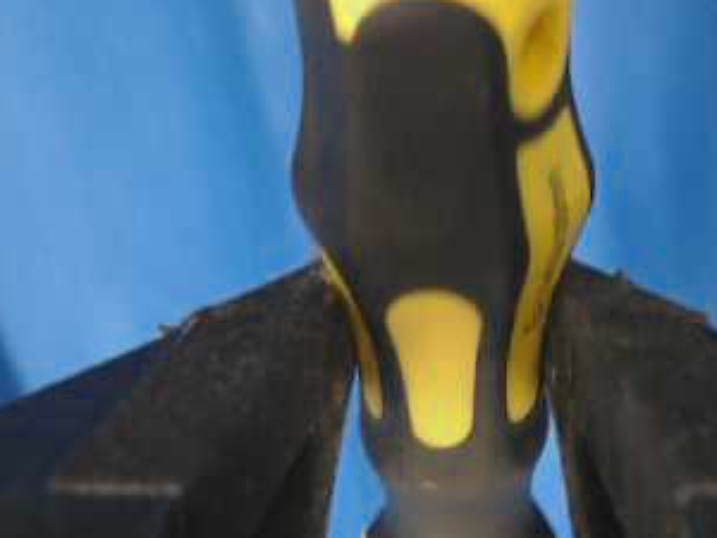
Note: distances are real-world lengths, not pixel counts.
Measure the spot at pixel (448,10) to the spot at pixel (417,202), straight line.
roughly 16 millimetres
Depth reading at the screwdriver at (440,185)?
roughly 119 millimetres
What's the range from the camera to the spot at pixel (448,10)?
roughly 111 millimetres
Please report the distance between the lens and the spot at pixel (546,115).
roughly 120 millimetres
